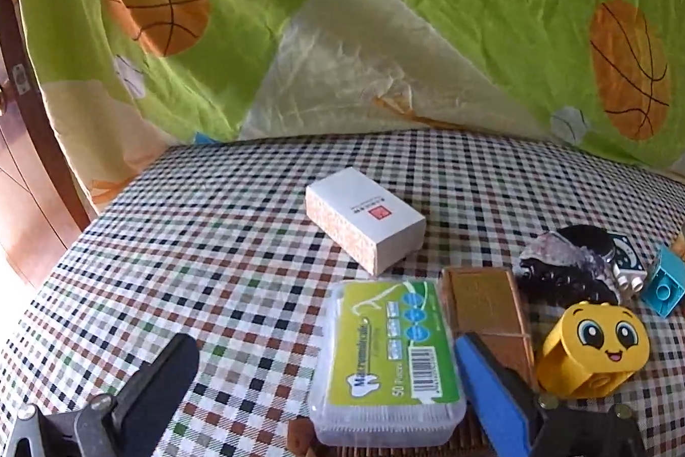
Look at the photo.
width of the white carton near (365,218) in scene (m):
0.048
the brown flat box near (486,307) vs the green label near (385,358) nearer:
green label
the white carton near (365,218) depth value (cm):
18.1
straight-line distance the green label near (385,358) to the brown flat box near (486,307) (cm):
6.7
